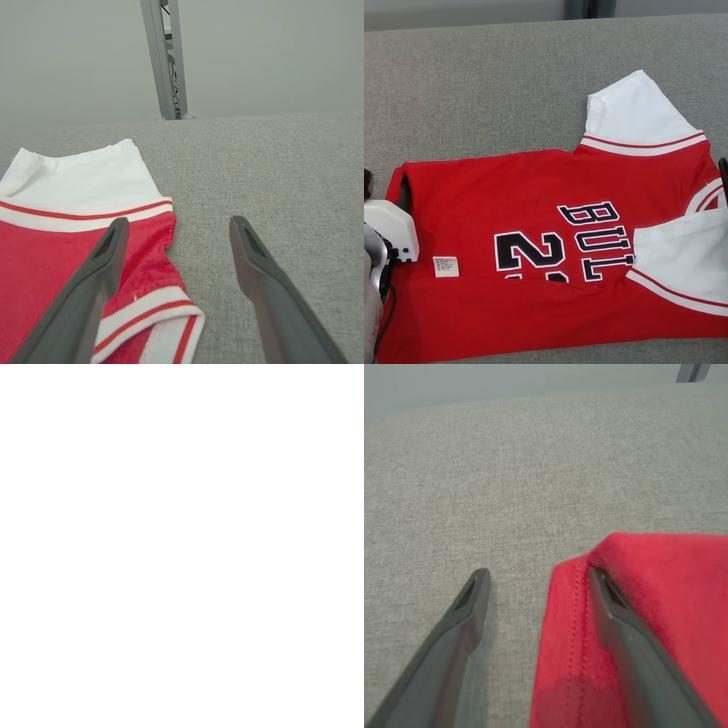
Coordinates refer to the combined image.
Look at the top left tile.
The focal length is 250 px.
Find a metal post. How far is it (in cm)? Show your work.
Position in the image: (165, 61)
Edge pixels: (151, 61), (182, 57)
Span in pixels = sqrt((182 - 151)^2 + (61 - 57)^2) = 31 px
True span ≈ 6.5 cm
Depth = focal length * true span / span in pixels = 250 * 6.5 / 31 = 52.4 cm
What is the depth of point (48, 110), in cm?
62.3
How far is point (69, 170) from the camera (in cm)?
23.6
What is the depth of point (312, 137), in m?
0.244
